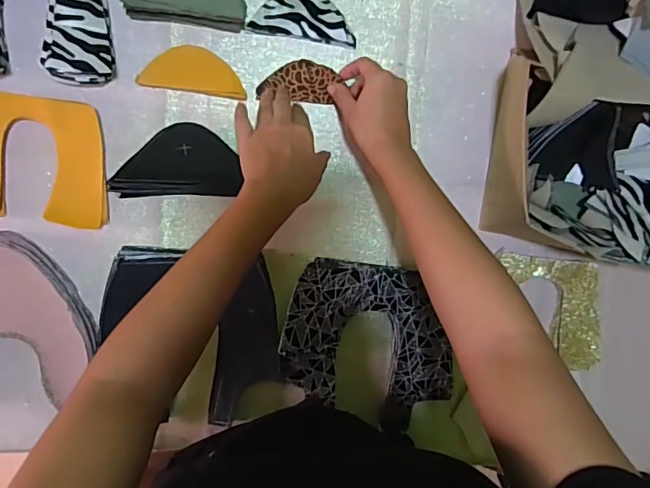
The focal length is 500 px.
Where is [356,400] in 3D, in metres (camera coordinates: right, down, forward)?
(0.036, 0.183, 0.572)

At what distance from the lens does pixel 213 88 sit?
0.533 m

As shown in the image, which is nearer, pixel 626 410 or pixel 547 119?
pixel 547 119

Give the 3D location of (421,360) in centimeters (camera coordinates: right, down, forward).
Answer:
(10.8, 13.2, 55.4)

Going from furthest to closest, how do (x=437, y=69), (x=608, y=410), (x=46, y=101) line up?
(x=608, y=410), (x=437, y=69), (x=46, y=101)

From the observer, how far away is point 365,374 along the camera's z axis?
22.58 inches

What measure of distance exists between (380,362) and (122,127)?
389mm

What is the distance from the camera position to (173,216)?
0.540m

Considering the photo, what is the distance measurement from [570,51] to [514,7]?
113 millimetres

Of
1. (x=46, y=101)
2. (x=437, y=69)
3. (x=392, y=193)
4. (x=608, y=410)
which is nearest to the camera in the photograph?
(x=392, y=193)

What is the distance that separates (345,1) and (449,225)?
0.293m

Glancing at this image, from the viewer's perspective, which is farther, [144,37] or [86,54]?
[144,37]

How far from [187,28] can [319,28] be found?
14.2 cm

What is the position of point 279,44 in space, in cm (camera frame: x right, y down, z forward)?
(-5.0, -21.6, 54.6)

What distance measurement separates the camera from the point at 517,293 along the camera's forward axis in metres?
0.399

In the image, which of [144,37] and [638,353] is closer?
[144,37]

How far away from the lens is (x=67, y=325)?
1.584ft

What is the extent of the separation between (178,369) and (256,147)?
0.213m

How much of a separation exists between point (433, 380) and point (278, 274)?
213 millimetres

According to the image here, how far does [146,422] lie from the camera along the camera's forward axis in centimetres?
34.6

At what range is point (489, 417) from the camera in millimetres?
352

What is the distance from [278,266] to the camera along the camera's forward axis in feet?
1.815

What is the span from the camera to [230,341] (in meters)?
0.537
